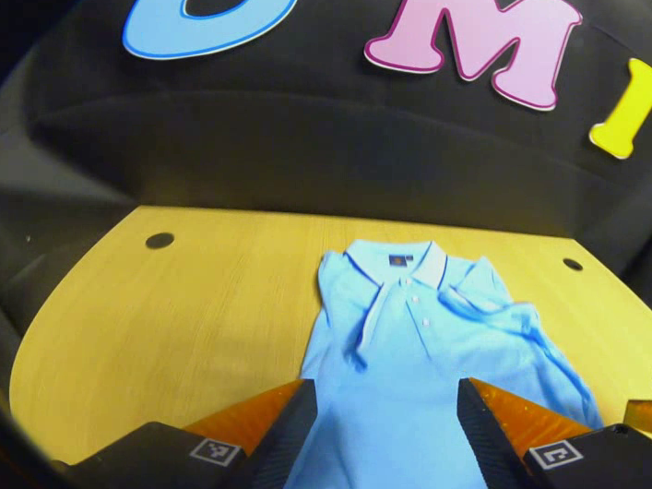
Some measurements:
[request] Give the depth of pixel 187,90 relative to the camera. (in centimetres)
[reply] I'd estimate 36.7 cm.
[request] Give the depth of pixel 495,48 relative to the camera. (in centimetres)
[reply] I'd estimate 29.7 cm.
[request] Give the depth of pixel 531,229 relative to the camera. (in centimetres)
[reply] I'd estimate 53.3 cm.
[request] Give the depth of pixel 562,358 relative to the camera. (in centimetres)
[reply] I'd estimate 23.7 cm.
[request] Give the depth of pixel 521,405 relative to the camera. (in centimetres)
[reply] I'd estimate 8.3 cm.
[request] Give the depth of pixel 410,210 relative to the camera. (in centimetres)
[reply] I'd estimate 53.2 cm.
